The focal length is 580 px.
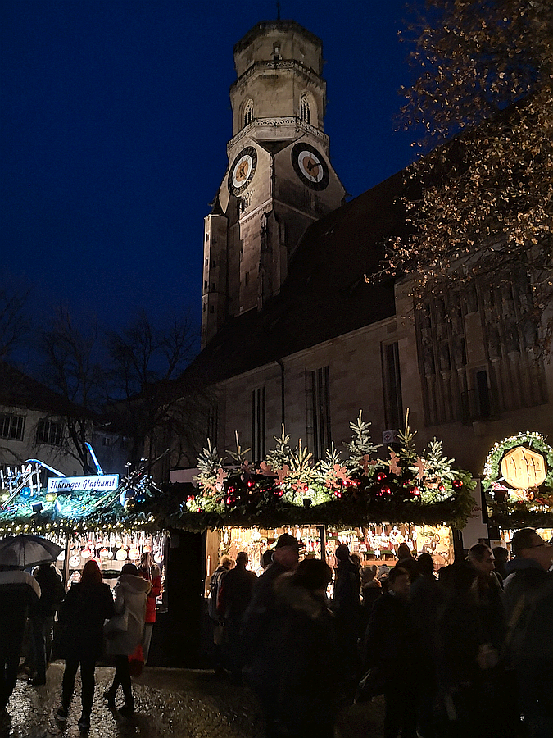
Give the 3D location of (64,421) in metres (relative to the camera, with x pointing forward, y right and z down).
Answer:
(22.27, -8.09, 1.98)

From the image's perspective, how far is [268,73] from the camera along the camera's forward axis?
114ft

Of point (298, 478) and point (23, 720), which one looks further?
point (298, 478)

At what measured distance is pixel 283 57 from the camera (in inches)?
1387

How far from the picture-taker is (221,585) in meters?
8.61

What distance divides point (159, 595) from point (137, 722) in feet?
13.2

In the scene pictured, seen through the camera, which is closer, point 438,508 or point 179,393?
point 438,508

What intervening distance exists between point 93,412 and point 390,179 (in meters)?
17.4

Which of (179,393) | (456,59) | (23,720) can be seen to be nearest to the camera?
(23,720)

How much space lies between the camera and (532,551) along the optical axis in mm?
4512

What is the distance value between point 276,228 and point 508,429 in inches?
750

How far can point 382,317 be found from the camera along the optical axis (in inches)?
791

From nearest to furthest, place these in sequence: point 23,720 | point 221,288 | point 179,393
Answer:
point 23,720 < point 179,393 < point 221,288

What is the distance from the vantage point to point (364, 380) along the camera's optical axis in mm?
20672

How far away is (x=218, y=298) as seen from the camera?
33562 mm

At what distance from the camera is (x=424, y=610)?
4816 mm

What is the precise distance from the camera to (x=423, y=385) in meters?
17.5

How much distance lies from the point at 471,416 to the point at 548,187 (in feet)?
27.4

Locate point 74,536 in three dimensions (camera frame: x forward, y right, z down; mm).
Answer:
(11273, -3890, 3233)

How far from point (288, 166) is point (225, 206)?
4719 mm

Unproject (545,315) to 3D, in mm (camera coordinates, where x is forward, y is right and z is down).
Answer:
(15016, 6908, -1379)

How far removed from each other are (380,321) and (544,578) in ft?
53.5

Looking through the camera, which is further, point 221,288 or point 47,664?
point 221,288
